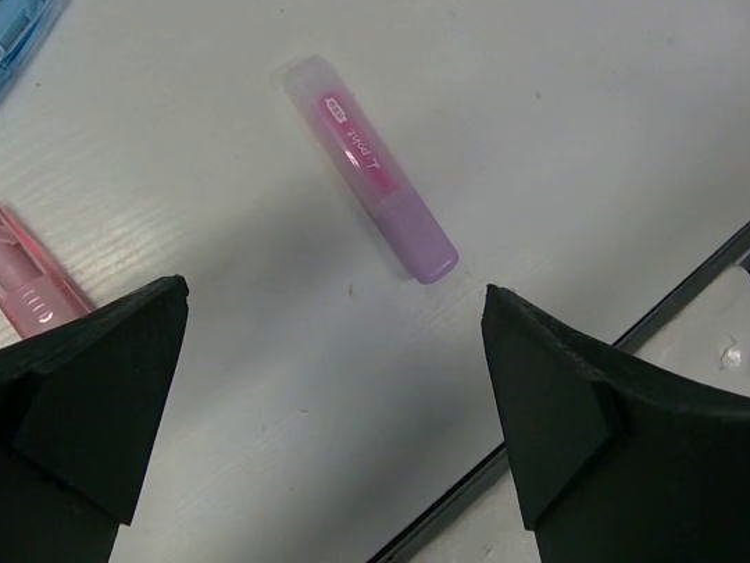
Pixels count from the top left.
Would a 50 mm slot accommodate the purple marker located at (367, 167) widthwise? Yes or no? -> Yes
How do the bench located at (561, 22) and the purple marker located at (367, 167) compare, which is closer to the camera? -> The purple marker
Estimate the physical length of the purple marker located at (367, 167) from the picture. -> Approximately 120 mm
